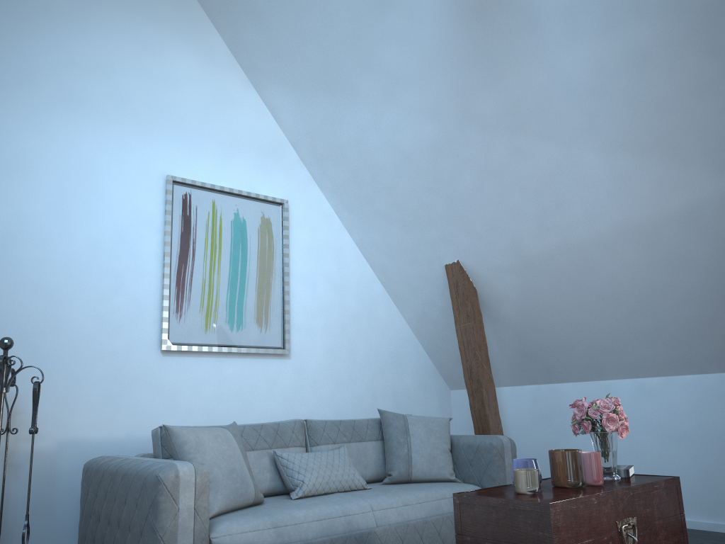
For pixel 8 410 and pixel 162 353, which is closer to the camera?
pixel 8 410

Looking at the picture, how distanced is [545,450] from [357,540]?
7.20 ft

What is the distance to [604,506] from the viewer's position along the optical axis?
222 cm

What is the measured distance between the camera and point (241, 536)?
9.34 feet

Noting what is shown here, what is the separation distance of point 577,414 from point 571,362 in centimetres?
206

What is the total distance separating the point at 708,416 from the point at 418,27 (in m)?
3.02

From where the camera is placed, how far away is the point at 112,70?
4.19 m

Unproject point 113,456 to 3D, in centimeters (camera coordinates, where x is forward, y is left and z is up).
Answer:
(333, 132, -98)

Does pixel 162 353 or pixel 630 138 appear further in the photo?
pixel 162 353

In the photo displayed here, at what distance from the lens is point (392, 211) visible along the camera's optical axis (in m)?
4.79

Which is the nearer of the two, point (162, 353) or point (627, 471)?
point (627, 471)

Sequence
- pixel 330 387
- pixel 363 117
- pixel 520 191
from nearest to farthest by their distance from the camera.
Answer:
pixel 520 191 → pixel 363 117 → pixel 330 387

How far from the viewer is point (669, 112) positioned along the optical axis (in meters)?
3.23

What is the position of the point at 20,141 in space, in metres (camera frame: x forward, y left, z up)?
(3.74, 2.03, 0.78)

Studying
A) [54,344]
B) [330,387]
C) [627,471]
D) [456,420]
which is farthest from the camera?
[456,420]

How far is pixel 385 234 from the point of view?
4.98m

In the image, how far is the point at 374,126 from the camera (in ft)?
14.5

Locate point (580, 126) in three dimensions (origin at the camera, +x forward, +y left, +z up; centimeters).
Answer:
(355, -123, 82)

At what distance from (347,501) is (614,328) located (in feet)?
7.02

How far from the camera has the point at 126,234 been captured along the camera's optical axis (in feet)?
13.2

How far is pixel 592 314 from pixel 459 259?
1010 millimetres

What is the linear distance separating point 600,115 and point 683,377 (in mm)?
1862

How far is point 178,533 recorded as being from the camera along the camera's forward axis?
8.57 ft
